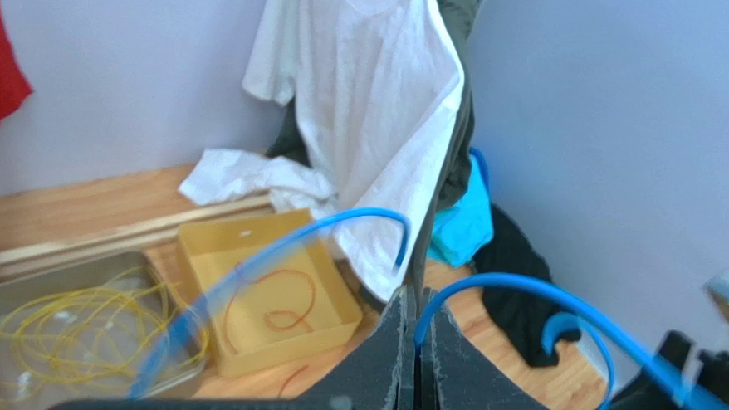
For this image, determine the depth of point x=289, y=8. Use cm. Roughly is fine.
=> 76 centimetres
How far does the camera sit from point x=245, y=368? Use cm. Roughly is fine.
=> 65 centimetres
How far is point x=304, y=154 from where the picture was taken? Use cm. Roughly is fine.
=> 93 centimetres
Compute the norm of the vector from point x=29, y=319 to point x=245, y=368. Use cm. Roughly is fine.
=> 25 centimetres
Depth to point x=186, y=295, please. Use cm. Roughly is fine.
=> 72 centimetres
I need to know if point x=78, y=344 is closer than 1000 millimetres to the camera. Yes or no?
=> yes
